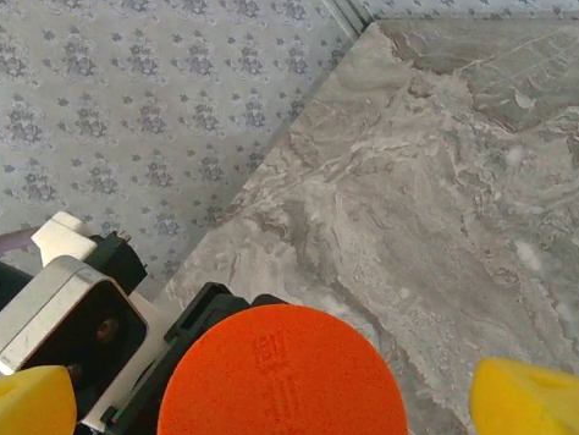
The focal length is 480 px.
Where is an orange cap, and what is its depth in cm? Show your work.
Position in the image: (282, 406)
Endpoints: (164, 400), (401, 400)
Size in pixels = 401 − 164 = 237 px
True size ≈ 4.6 cm
Depth = focal length × true size ÷ size in pixels = 480 × 4.6 ÷ 237 = 9.3 cm
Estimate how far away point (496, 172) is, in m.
0.467
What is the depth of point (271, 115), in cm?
81.7
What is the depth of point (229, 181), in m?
0.817
